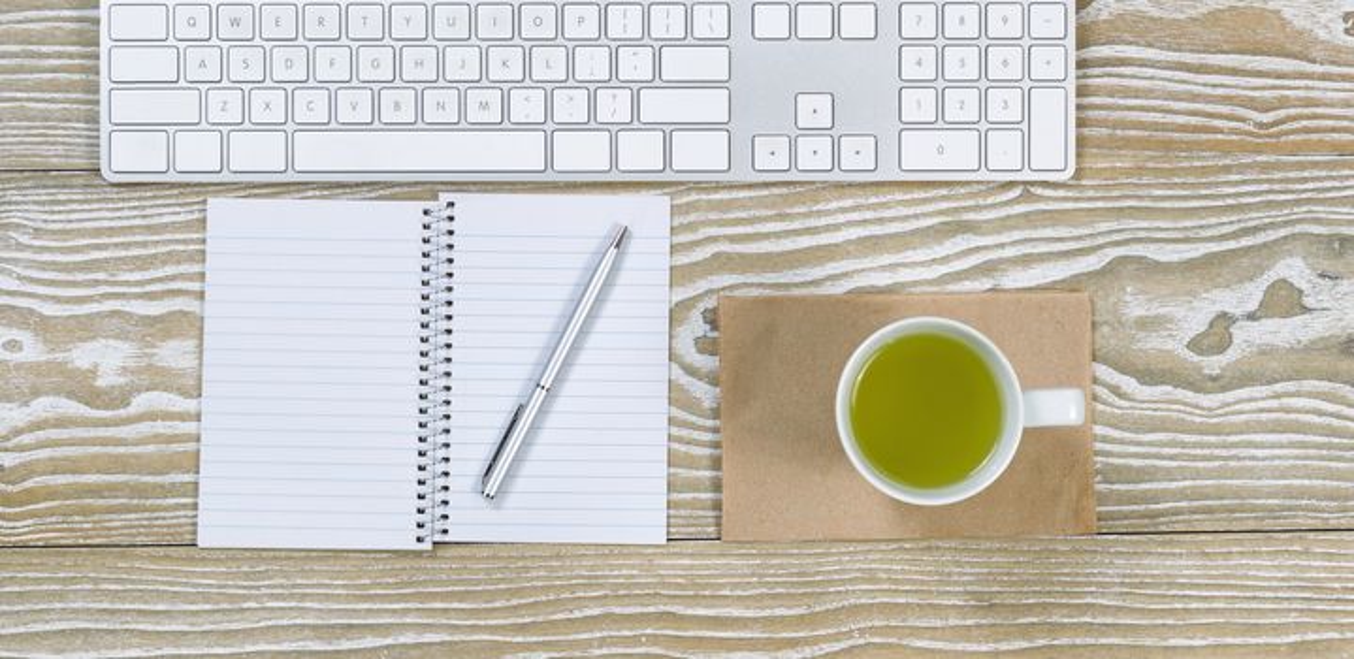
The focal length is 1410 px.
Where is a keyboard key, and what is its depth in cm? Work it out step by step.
Position in the image: (419, 151)
Endpoints: (294, 151), (545, 151)
Size in pixels = 545 - 294 = 251 px
Real size ~ 11.2 cm
Depth = focal length * real size / size in pixels = 1410 * 11.2 / 251 = 62.9 cm
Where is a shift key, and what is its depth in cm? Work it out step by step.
Position in the image: (684, 106)
Endpoints: (641, 106), (727, 106)
Size in pixels = 727 - 641 = 86 px
Real size ~ 3.9 cm
Depth = focal length * real size / size in pixels = 1410 * 3.9 / 86 = 63.9 cm
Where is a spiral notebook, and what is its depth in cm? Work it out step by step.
Position in the image: (428, 371)
Endpoints: (202, 379), (665, 364)
Size in pixels = sqrt((665 - 202)**2 + (379 - 364)**2) = 463 px
Real size ~ 20.8 cm
Depth = focal length * real size / size in pixels = 1410 * 20.8 / 463 = 63.3 cm
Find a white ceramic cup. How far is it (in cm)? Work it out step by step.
Position in the image: (1006, 386)
Endpoints: (837, 407), (1085, 413)
Size in pixels = sqrt((1085 - 837)**2 + (413 - 407)**2) = 248 px
Real size ~ 10.3 cm
Depth = focal length * real size / size in pixels = 1410 * 10.3 / 248 = 58.6 cm
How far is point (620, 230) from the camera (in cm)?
63.1
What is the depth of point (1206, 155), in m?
0.645
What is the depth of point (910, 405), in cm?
60.3
